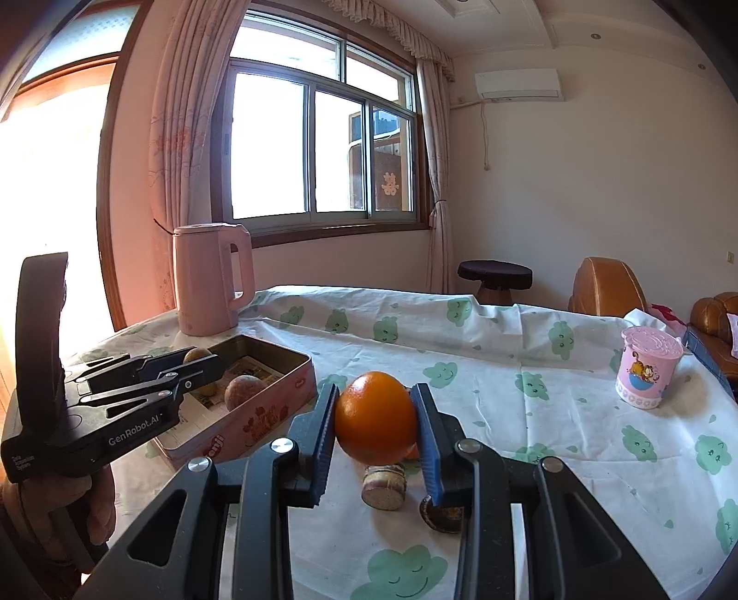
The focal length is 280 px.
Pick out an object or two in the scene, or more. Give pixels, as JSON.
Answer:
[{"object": "pink cartoon cup", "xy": [648, 374]}]

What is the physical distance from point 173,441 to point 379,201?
210.5 cm

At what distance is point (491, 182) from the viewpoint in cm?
217.2

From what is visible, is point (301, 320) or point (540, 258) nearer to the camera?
point (301, 320)

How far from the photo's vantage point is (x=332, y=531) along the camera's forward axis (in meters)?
0.161

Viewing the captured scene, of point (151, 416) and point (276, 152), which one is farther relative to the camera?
point (276, 152)

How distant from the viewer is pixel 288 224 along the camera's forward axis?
57.35 inches

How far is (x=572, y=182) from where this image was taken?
5.571 feet

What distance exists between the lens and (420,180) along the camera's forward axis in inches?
87.40

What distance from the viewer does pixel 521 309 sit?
1.390ft

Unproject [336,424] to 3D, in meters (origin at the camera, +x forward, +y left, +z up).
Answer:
(0.103, 0.014, -0.041)

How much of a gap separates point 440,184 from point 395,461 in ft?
8.031

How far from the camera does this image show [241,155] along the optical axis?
1161 mm

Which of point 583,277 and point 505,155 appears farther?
point 505,155

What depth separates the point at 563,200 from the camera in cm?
180.6

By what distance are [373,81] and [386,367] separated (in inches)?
94.61

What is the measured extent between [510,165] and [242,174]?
212.9 centimetres

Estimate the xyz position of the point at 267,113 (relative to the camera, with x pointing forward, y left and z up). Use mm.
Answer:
(1188, 578, 1130)
